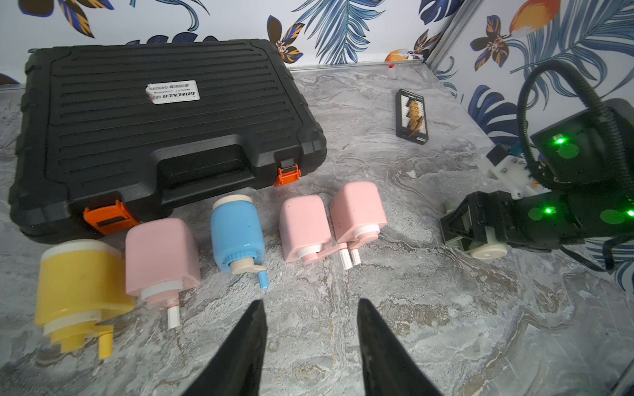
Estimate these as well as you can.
[request] The gripper should point straight at the black case seen at (104, 146). How far must it move in each in-plane direction?
[reply] Shift it 9.6 inches left and 0.4 inches up.
[request] Forward distance along the gripper's axis, fingertips to the black case seen at (104, 146)?
[reply] About 7.5 inches, forward only.
